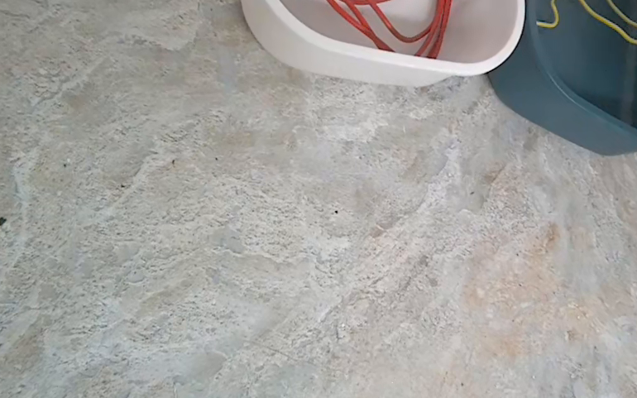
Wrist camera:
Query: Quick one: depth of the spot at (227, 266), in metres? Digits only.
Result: 0.296
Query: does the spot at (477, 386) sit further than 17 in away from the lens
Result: Nope.
